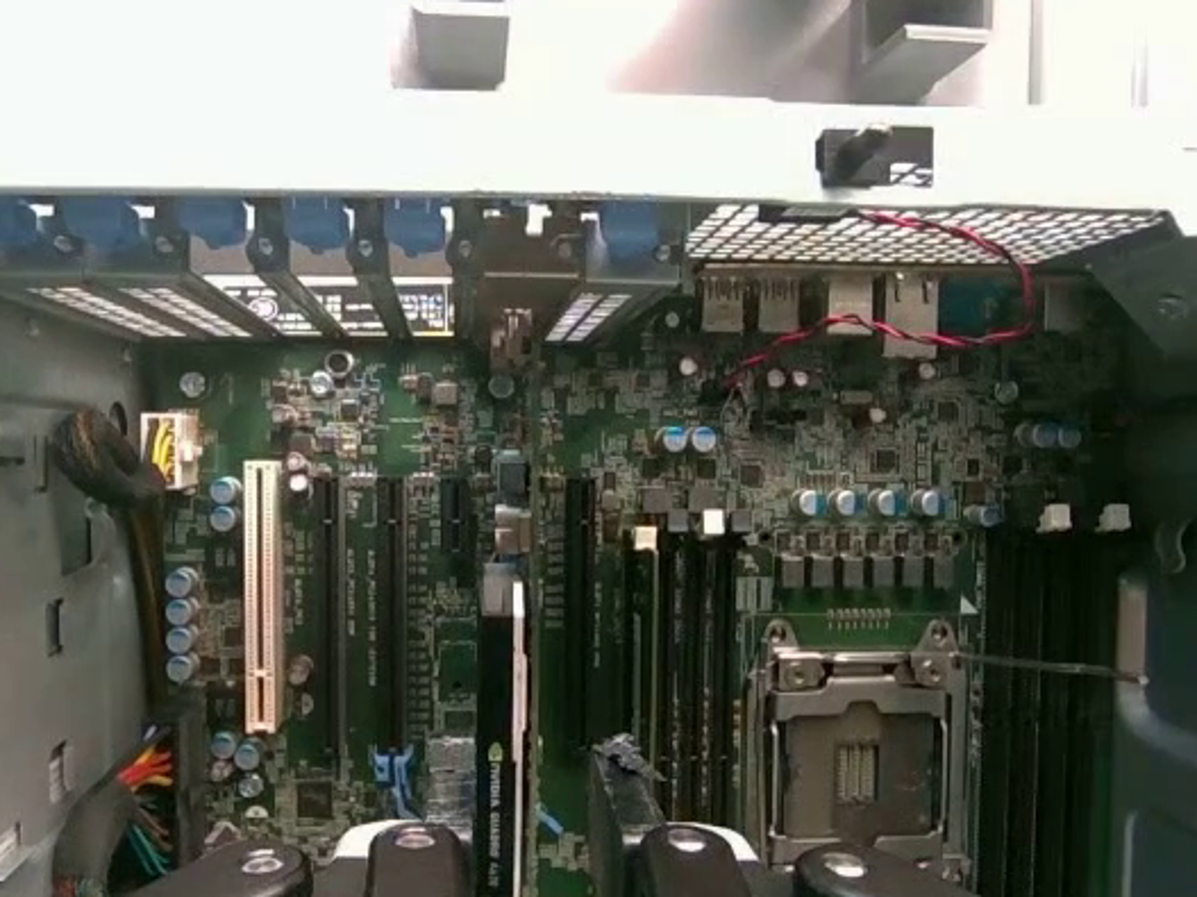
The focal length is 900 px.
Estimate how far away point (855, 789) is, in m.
0.300
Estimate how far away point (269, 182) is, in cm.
14.1
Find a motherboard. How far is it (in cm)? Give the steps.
Location: (462, 562)
Edge pixels: (202, 692), (986, 614)
Size in the image = √((986 - 202)² + (692 - 614)²) = 788 px
Physical size ≈ 26.4 cm
Depth = focal length × physical size / size in the image = 900 × 26.4 / 788 = 30.2 cm
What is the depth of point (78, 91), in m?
0.138
